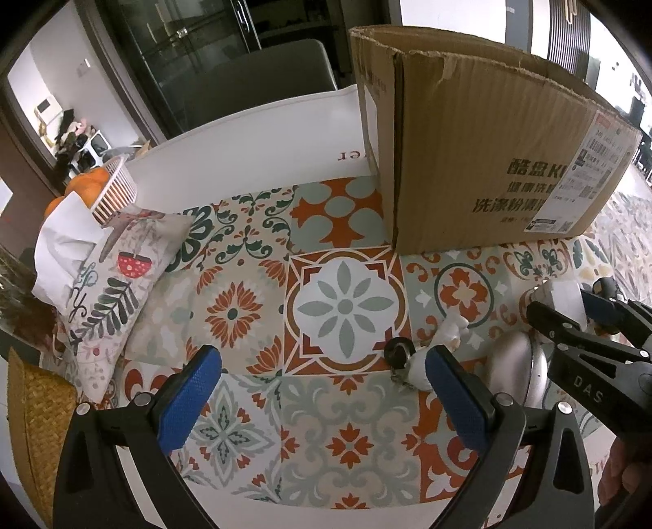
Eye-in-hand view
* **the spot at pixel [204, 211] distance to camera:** 27.1 cm
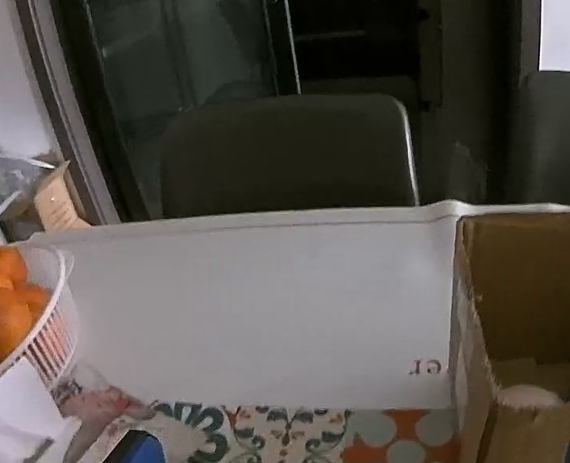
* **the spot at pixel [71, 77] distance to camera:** 157.6 cm
